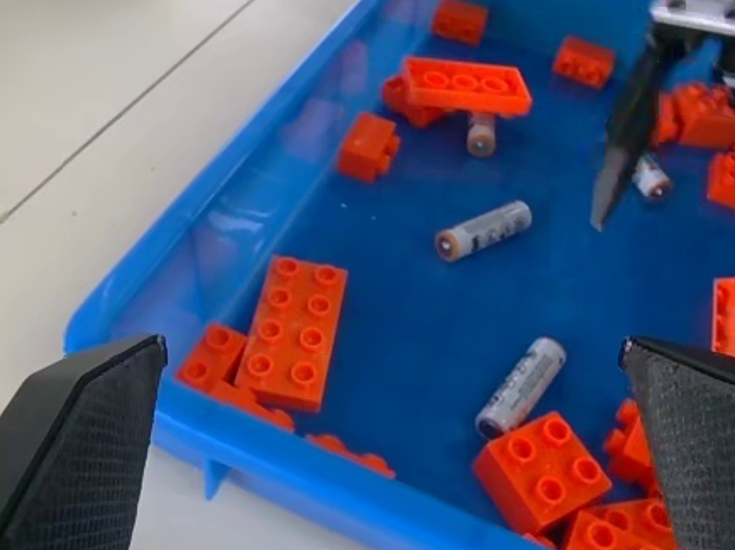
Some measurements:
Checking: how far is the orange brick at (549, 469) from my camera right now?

208 mm

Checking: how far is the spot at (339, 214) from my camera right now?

289 mm

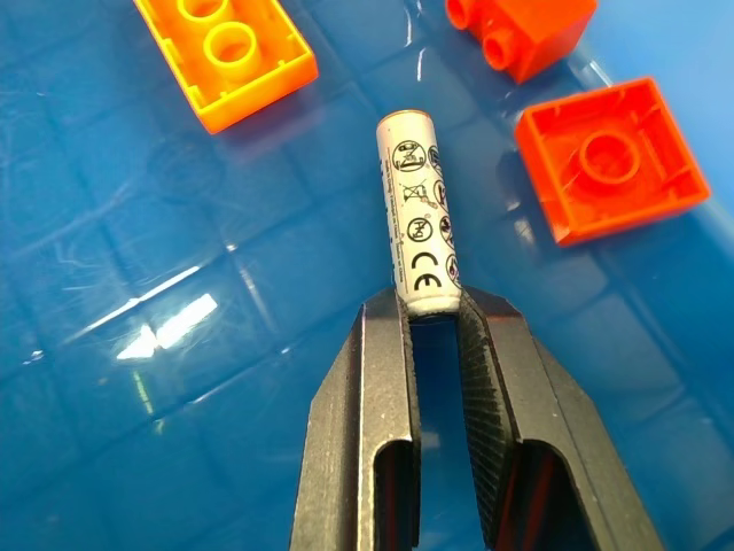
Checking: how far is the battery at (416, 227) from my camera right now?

99 mm

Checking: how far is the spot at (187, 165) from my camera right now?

128 mm

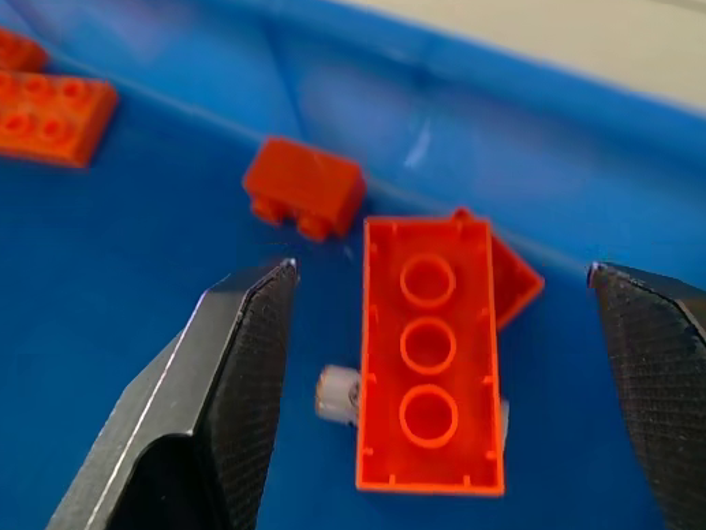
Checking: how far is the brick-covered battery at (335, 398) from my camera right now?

136 mm

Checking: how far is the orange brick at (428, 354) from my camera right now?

128 mm

